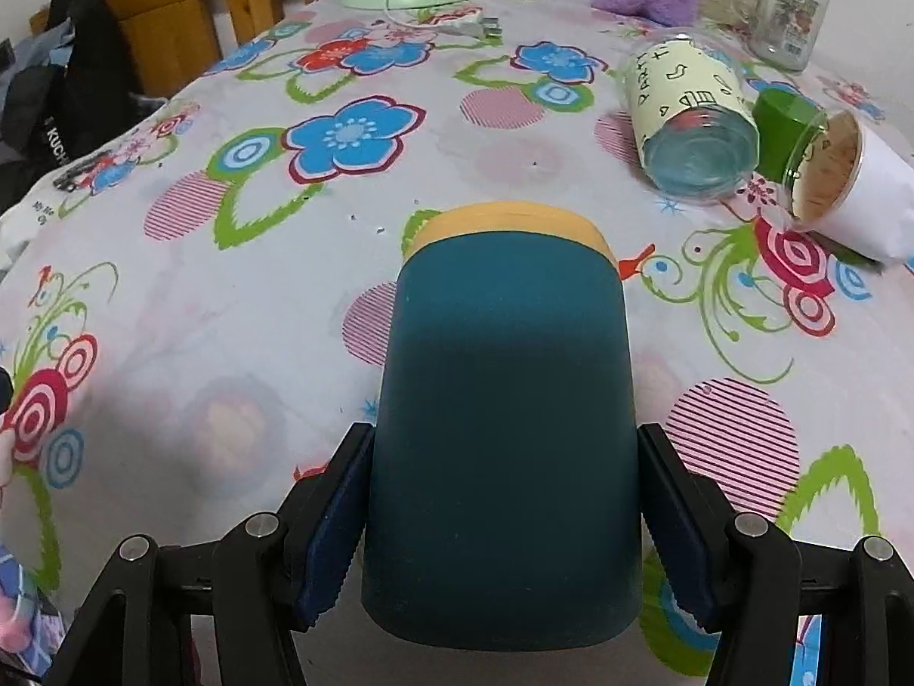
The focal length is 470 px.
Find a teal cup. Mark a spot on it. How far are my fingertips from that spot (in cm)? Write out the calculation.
Where the fingertips would meet: at (510, 441), depth ≈ 12.9 cm
Teal cup: at (501, 431), depth ≈ 9.2 cm
Ahead = object depth − fingertip depth = 9.2 − 12.9 = -3.7 cm
Right of the fingertips ≈ -0.2 cm
Down from the fingertips ≈ -1.3 cm
Total distance = √(ahead² + right² + down²) = √((-3.7)² + (-0.2)² + (-1.3)²) = 3.9 cm
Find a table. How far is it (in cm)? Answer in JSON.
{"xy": [207, 265], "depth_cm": 18.7}
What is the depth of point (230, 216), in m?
0.207
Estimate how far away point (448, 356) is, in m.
0.102
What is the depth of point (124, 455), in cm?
12.8
